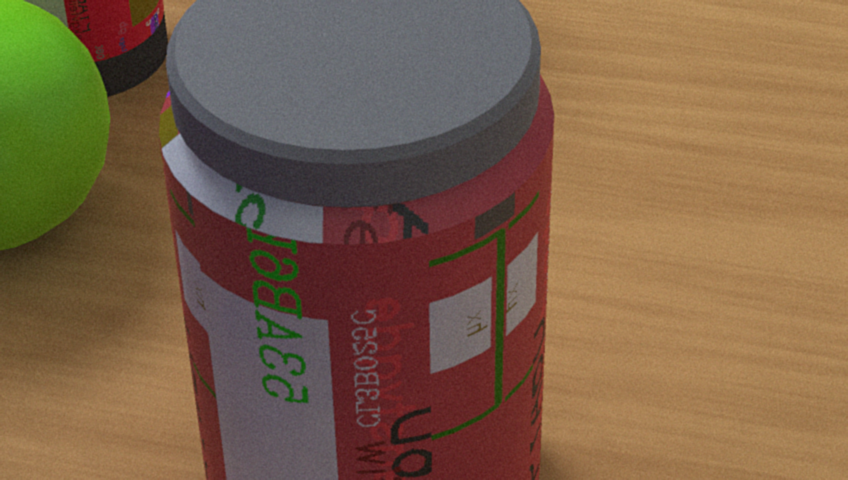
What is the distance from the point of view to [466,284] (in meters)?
0.39

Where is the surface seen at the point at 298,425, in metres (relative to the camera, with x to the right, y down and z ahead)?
(-0.028, 0.041, 0.412)

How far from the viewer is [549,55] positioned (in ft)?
2.06

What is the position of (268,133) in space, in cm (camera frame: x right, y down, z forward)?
(-3.1, -2.1, 36.8)

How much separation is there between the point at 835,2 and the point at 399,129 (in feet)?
1.06

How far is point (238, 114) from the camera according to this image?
0.37 meters

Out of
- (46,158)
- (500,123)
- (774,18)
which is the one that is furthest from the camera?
(774,18)

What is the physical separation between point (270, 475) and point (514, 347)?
6.4 centimetres

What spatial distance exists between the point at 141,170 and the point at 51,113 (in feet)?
0.23

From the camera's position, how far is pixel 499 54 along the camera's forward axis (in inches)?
15.26

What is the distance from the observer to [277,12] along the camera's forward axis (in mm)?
400

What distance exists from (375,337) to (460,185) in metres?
0.04

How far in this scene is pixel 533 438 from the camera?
0.45 m

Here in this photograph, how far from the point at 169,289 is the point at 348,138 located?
187 mm

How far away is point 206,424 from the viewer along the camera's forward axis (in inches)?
17.37

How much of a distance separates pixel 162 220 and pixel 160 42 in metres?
0.08

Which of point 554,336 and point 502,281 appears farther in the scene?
point 554,336

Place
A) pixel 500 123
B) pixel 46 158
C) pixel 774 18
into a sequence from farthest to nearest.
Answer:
1. pixel 774 18
2. pixel 46 158
3. pixel 500 123

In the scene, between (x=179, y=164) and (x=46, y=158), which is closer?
(x=179, y=164)

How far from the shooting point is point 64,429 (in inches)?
19.66

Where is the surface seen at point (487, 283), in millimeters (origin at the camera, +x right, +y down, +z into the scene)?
(14, 9, 394)

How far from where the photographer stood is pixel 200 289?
1.328 ft
